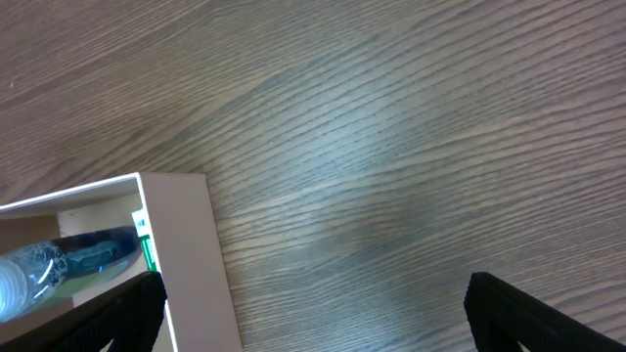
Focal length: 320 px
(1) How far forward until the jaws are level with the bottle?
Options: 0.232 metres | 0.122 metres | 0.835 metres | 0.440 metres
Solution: 0.122 metres
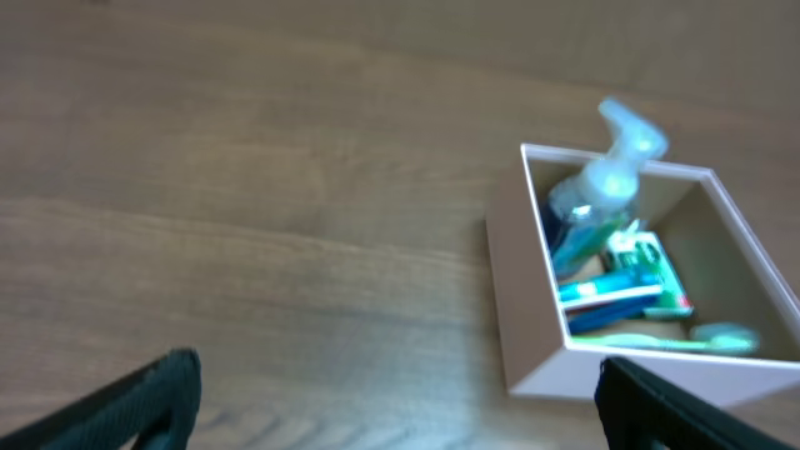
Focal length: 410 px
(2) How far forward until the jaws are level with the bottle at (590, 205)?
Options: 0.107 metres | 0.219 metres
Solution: 0.219 metres
